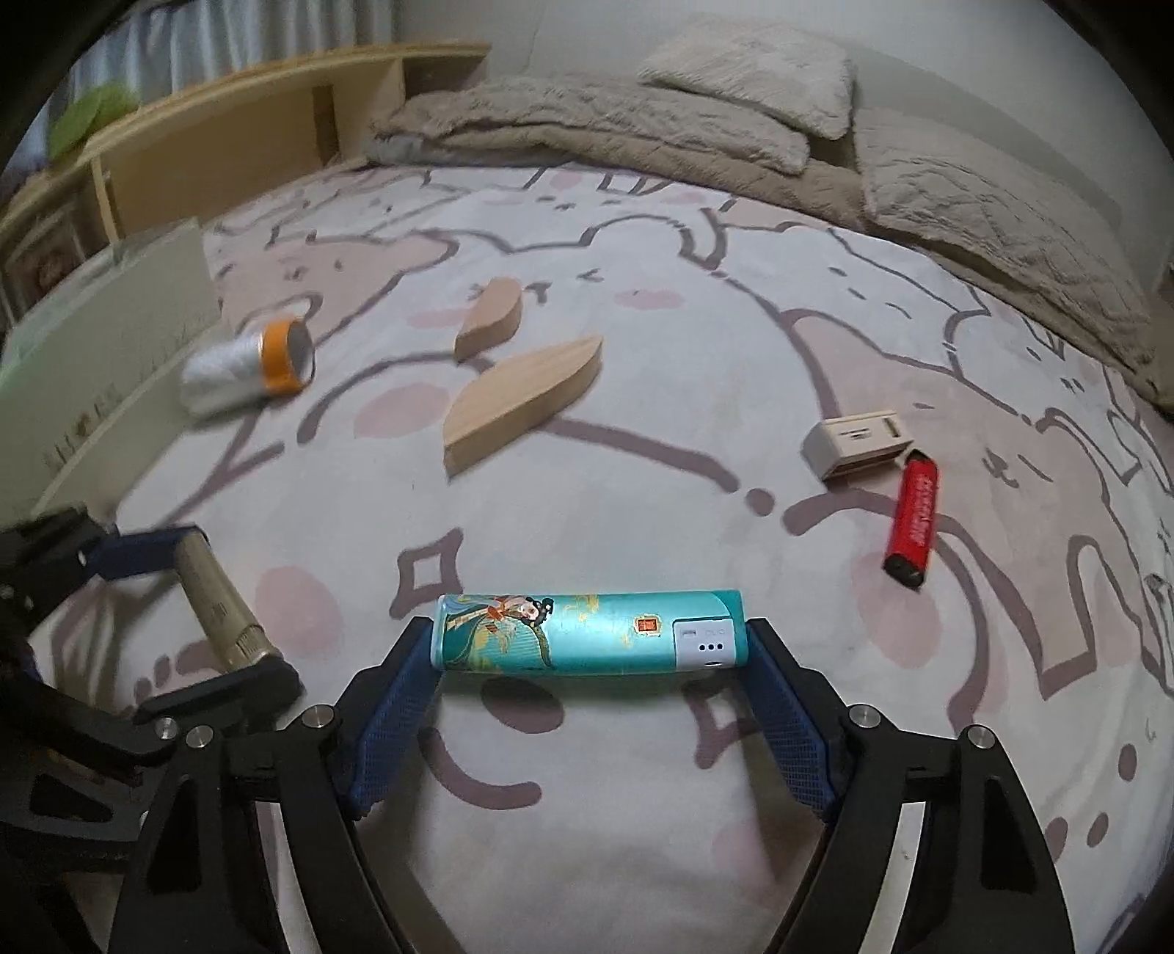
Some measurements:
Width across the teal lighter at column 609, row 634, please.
roughly 2.0 cm
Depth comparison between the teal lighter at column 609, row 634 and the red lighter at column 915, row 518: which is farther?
the red lighter
